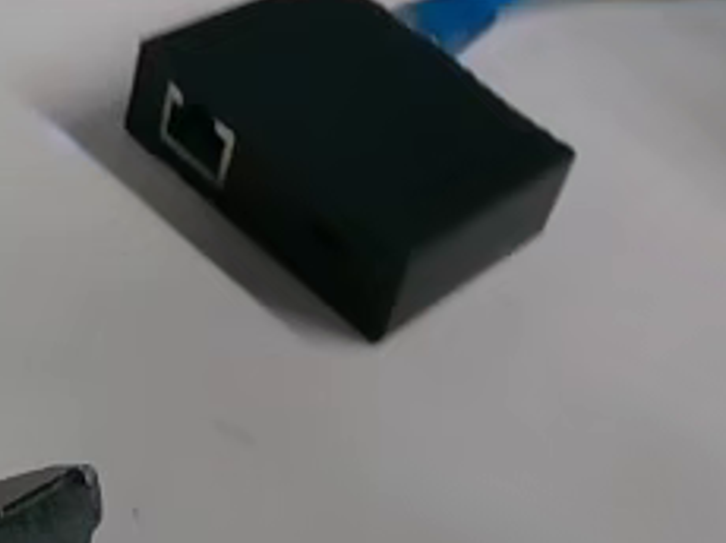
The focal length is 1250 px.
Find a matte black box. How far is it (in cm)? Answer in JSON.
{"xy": [351, 146], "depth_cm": 18.1}
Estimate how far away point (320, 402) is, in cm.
17.3
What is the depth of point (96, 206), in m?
0.18
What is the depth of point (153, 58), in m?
0.18
